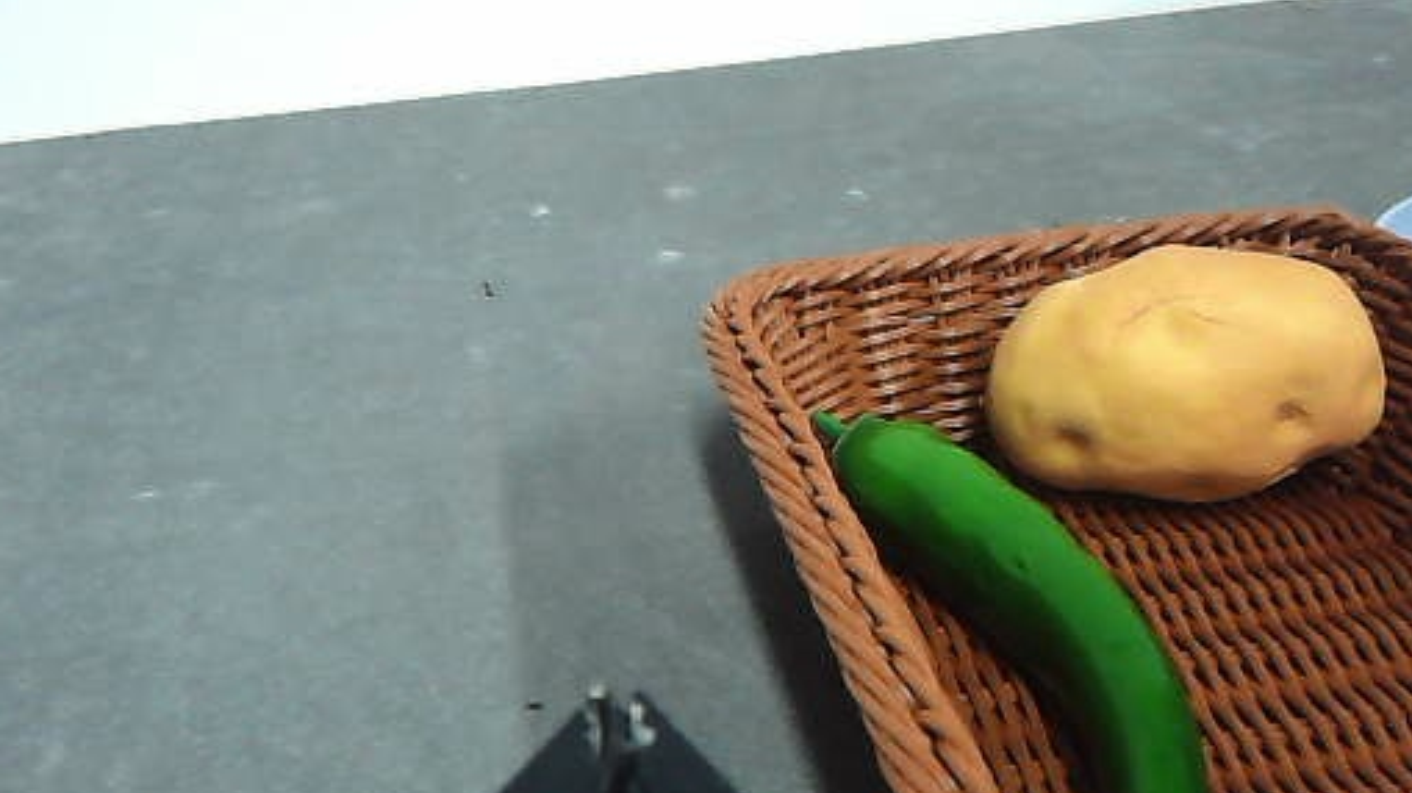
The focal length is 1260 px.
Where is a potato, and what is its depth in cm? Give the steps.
Pixel: (1185, 370)
Edge pixels: (1176, 496), (1199, 248)
Apparent size = sqrt((1199 - 1176)^2 + (496 - 248)^2) = 249 px
Real size ≈ 6.3 cm
Distance = focal length * real size / apparent size = 1260 * 6.3 / 249 = 31.9 cm
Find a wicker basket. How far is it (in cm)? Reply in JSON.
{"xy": [1313, 605], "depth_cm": 29.8}
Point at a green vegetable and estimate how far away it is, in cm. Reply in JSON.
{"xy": [969, 533], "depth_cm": 28.4}
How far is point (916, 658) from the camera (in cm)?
21.7
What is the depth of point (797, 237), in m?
0.537
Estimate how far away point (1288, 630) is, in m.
0.292
